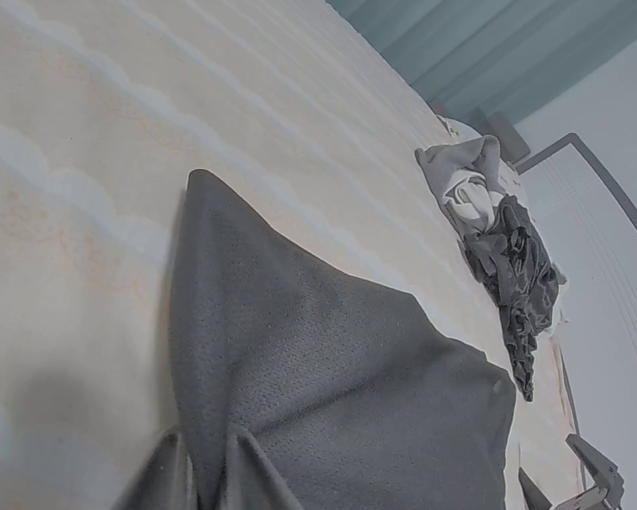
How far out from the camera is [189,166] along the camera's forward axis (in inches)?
5.57

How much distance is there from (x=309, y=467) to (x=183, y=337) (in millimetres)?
69

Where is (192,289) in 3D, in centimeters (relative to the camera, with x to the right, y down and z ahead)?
(-4.0, 1.1, 10.6)

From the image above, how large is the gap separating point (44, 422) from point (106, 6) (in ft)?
0.724

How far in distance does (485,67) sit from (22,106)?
1856 millimetres

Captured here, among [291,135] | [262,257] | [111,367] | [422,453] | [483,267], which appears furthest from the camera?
[483,267]

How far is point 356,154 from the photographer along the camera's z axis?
0.324 meters

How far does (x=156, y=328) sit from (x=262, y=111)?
17.4cm

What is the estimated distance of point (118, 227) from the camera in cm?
10.1

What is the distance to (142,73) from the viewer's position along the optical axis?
146 millimetres

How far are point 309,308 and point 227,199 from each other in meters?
0.057

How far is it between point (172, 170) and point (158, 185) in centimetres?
1.3

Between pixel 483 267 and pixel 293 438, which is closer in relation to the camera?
pixel 293 438

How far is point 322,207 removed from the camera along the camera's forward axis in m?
0.217

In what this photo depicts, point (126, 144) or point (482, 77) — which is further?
point (482, 77)

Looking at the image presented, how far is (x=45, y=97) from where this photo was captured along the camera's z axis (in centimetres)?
9.6

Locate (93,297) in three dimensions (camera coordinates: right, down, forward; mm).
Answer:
(-64, 13, 84)

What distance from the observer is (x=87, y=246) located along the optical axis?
89 mm

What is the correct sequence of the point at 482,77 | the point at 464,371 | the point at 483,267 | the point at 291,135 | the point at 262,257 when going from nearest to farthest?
the point at 262,257
the point at 291,135
the point at 464,371
the point at 483,267
the point at 482,77

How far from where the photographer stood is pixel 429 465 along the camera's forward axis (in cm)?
18.2

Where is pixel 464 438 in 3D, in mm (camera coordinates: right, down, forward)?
(107, 123, 227)

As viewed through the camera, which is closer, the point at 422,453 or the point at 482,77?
the point at 422,453

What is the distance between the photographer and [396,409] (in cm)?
17.6
